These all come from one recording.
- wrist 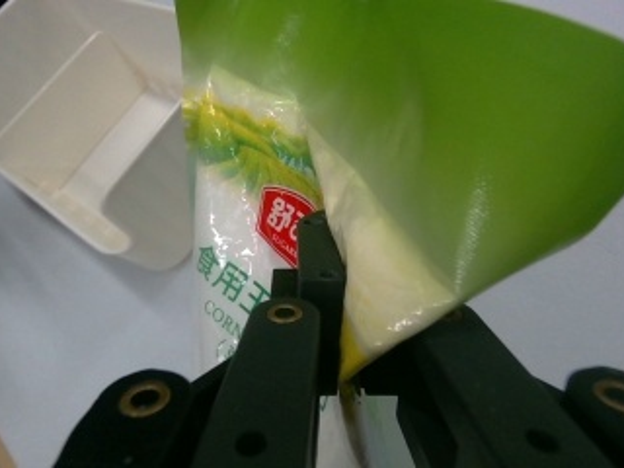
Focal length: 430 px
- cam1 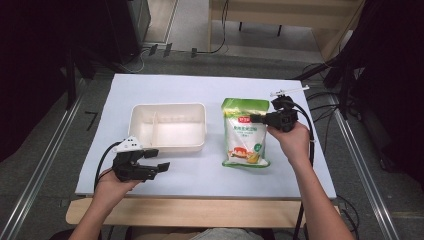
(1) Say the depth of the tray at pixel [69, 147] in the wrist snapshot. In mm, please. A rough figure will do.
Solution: 351 mm
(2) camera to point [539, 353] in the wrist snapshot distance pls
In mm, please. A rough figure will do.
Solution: 195 mm
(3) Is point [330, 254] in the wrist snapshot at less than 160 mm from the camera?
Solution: yes
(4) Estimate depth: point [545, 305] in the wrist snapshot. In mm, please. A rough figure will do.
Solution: 204 mm
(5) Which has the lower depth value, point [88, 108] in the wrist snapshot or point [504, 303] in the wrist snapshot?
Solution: point [504, 303] in the wrist snapshot
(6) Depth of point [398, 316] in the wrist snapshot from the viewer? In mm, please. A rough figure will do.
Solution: 74 mm
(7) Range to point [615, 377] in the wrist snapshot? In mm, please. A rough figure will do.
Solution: 59 mm
